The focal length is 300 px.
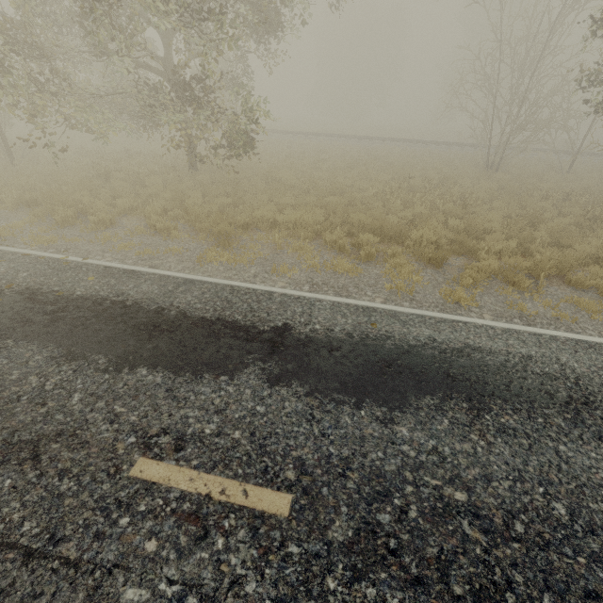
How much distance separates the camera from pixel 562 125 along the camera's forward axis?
18453 millimetres

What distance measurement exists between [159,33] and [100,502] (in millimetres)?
15415

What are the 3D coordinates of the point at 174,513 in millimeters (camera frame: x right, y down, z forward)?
(-1062, 1773, 2527)

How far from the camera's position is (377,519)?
256 centimetres

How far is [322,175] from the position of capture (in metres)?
14.7

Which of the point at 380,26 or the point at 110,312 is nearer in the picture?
the point at 110,312

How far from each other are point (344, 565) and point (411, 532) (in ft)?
2.04

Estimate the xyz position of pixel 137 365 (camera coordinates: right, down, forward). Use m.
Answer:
(-2.12, 0.82, 3.88)

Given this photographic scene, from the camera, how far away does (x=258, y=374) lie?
152 inches

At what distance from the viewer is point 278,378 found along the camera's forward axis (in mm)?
3826

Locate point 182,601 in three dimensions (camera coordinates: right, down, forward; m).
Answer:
(-0.83, 2.08, 2.09)

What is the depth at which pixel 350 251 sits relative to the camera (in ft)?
26.0

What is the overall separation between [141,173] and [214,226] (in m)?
6.95

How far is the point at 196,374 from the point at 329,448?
1858mm

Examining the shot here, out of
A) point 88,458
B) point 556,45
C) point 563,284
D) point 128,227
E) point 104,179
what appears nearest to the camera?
point 88,458

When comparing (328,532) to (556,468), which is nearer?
(328,532)

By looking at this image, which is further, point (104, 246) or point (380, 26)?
point (380, 26)

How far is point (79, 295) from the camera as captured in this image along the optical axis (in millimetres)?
5199

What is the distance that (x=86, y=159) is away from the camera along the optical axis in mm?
14164

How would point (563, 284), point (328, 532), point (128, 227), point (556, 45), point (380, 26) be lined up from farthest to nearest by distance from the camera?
point (380, 26) > point (556, 45) > point (128, 227) > point (563, 284) > point (328, 532)

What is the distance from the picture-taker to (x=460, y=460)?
304cm

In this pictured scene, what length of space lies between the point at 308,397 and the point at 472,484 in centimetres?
181
